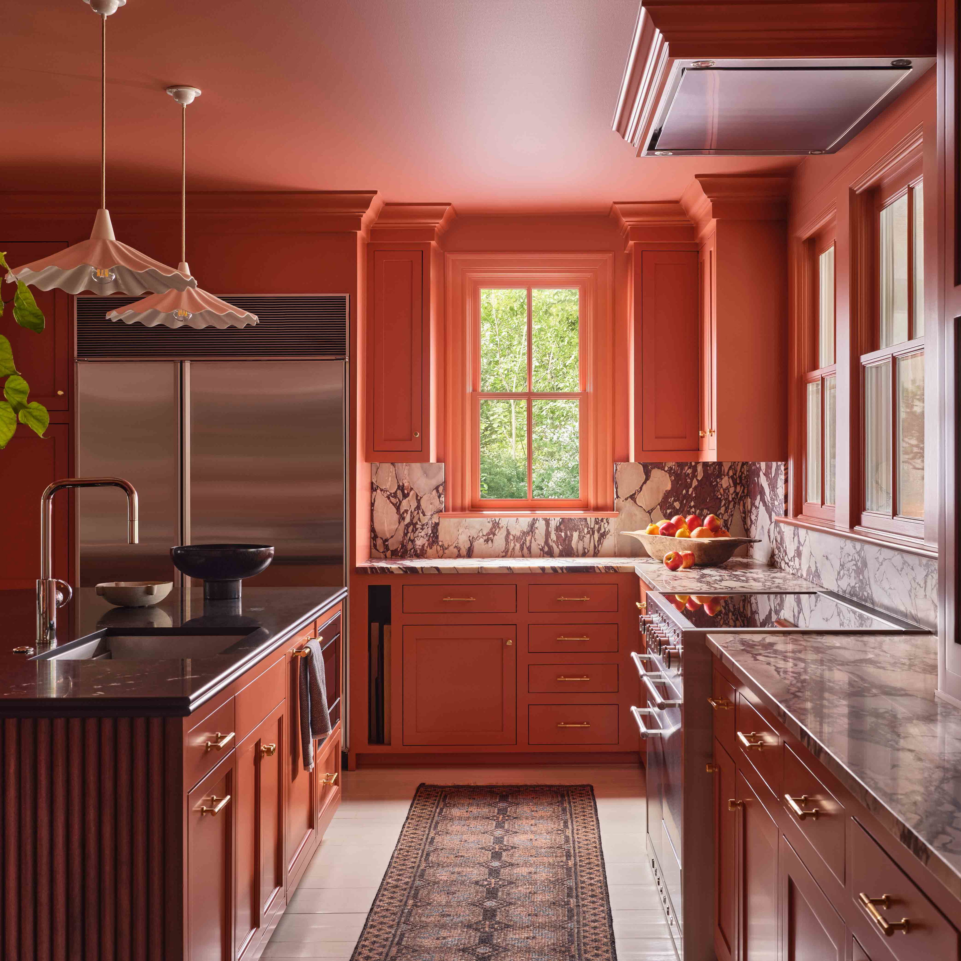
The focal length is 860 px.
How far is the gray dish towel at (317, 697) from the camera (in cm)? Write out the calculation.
Edges: (310, 639), (313, 767)
Real size: about 38.7 cm
Size in the image = sqrt((313 - 310)^2 + (767 - 639)^2) = 128 px
Depth = focal length * real size / size in the image = 860 * 38.7 / 128 = 260.0 cm
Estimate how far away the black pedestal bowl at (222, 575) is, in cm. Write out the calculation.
Edges: (170, 556), (273, 556)
Real size: about 32.7 cm
Size in the image = 273 - 170 = 103 px
Depth = focal length * real size / size in the image = 860 * 32.7 / 103 = 273.0 cm
